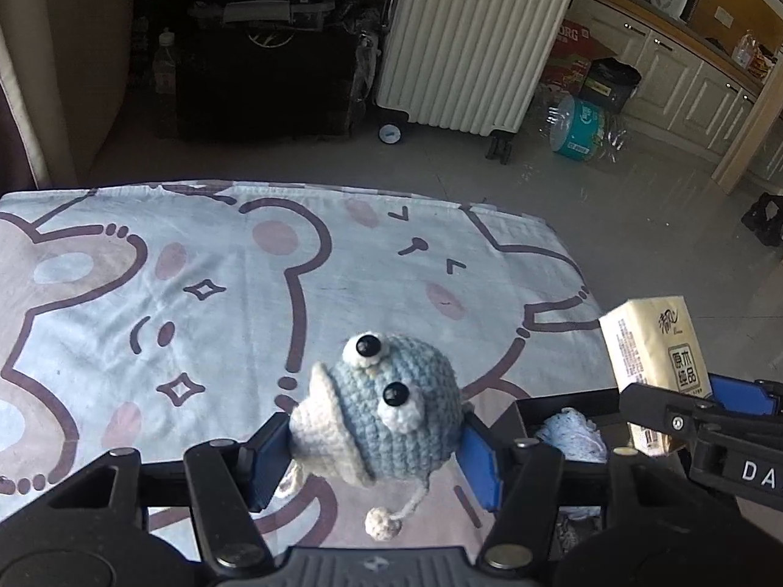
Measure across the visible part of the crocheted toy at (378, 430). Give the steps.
Actual span ~ 4.4 cm
Edges: (307, 397), (445, 462)
Span in pixels = sqrt((445 - 307)**2 + (462 - 397)**2) = 153 px
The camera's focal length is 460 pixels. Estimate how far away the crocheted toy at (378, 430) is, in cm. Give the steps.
Distance from the camera = focal length * actual span / span in pixels = 460 * 4.4 / 153 = 13.2 cm
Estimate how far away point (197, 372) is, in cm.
32.5
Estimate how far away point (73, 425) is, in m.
0.273
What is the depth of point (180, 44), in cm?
67.0
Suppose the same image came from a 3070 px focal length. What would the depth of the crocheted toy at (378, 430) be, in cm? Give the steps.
Distance from the camera = focal length * actual span / span in pixels = 3070 * 4.4 / 153 = 88.3 cm
